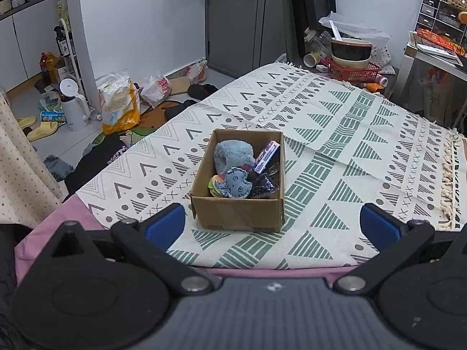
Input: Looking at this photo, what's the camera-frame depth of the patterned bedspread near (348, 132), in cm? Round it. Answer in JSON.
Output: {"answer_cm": 71}
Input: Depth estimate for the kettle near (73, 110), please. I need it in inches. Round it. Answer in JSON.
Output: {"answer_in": 46}
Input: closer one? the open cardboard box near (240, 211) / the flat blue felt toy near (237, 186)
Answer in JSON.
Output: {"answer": "open cardboard box"}
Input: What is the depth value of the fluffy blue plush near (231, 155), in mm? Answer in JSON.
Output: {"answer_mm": 506}
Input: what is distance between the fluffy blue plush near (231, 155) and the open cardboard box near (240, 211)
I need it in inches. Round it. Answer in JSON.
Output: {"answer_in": 5}
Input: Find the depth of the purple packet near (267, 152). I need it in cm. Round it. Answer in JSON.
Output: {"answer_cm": 52}
